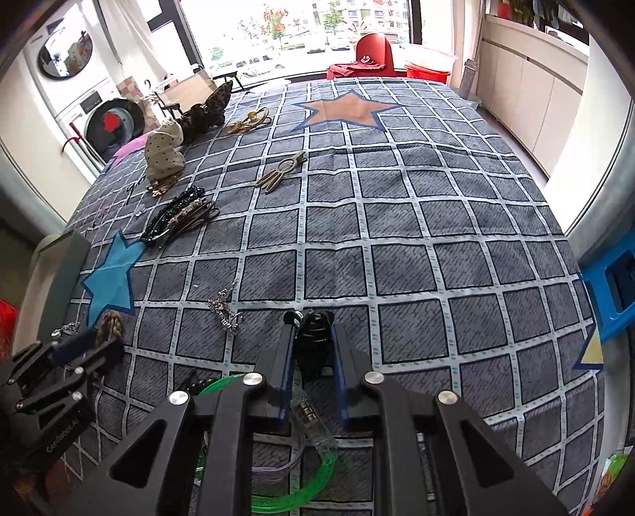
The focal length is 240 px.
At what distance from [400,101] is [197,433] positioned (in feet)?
1.300

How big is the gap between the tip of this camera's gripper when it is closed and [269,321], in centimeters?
2.9

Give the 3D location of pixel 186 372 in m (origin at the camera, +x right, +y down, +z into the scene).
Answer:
(-0.079, 0.064, 0.131)

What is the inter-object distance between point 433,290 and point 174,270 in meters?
0.186

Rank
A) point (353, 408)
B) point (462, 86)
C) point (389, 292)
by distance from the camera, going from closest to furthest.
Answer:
point (353, 408) → point (389, 292) → point (462, 86)

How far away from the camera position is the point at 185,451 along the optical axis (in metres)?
0.050

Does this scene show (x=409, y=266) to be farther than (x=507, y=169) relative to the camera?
No

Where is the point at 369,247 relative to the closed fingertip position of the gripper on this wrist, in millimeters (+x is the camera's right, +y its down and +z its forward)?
(37, -52, 24)

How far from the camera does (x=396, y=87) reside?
300 mm

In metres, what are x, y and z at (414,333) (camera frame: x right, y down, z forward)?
(0.057, 0.034, 0.123)

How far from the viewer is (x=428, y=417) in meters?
0.061

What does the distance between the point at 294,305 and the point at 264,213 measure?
3.22 inches

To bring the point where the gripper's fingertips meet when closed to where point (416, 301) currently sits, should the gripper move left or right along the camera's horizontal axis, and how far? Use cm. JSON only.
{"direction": "right", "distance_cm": 6.0}

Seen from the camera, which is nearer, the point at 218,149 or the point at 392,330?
the point at 392,330

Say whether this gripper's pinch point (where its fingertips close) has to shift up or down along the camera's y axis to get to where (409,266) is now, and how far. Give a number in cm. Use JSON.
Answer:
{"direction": "up", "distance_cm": 3.9}

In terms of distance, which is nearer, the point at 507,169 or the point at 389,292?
the point at 389,292

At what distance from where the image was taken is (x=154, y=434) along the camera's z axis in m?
0.050

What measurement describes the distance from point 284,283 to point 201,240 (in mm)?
88

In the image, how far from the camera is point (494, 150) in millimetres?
192

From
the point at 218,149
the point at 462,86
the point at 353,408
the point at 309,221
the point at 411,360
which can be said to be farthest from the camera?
the point at 462,86

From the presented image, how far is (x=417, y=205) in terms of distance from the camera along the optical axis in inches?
6.55

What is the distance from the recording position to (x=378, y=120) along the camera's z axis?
0.239 metres

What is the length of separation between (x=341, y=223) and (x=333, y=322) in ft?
0.240

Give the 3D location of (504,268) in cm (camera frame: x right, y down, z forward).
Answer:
(13.3, -0.2, 12.9)

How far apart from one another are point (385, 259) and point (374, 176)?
0.083 meters

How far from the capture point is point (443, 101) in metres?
0.265

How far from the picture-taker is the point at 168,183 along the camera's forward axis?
0.803 feet
